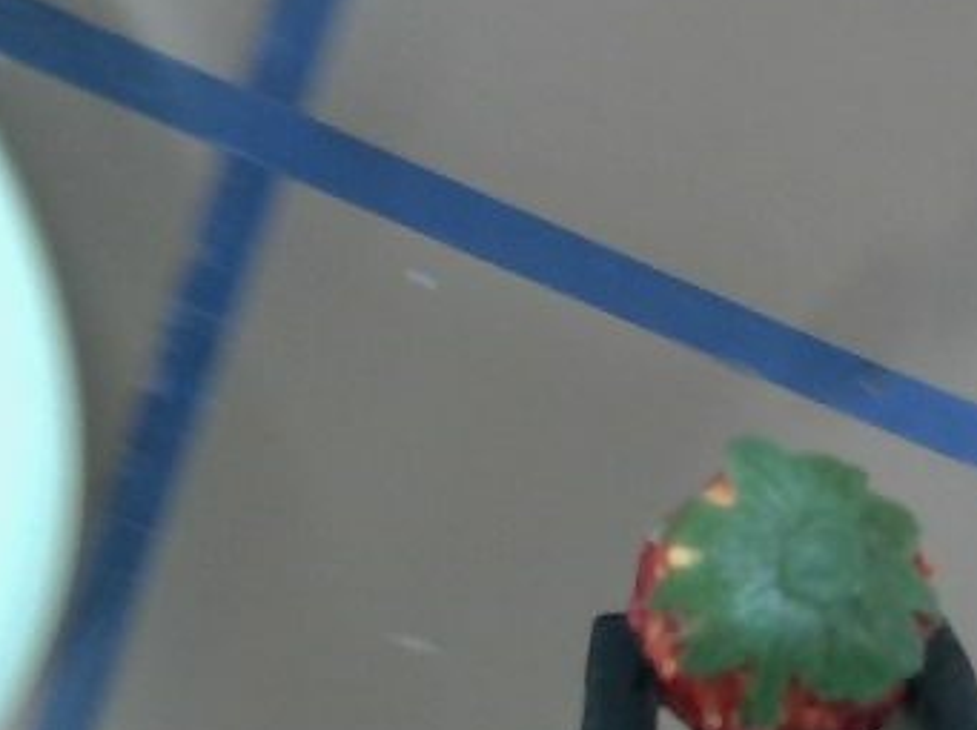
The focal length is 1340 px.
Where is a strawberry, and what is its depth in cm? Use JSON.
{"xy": [780, 639], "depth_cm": 12.9}
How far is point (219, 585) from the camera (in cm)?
22.1
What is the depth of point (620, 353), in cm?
21.0
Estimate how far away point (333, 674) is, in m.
0.23
